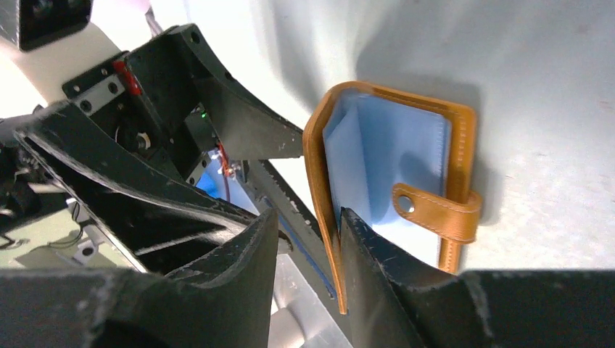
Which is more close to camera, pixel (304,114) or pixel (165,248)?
pixel (165,248)
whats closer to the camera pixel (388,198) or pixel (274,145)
pixel (388,198)
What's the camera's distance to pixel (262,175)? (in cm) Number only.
39.2
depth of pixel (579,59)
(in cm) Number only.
9.3
